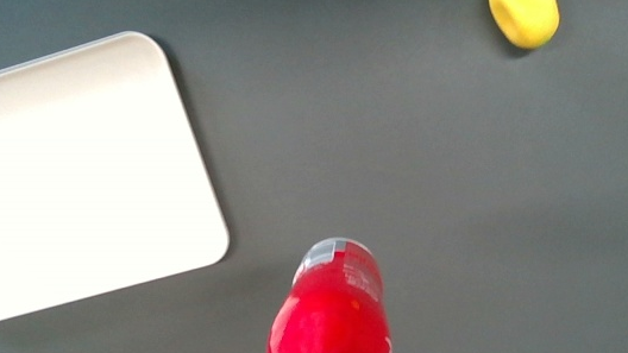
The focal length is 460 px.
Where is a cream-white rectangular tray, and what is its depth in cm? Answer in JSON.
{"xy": [86, 194], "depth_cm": 52.0}
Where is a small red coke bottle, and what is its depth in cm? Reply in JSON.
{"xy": [330, 342], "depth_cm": 14.8}
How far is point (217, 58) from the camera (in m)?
0.485
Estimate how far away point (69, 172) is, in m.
0.514
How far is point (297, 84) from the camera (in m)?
0.493
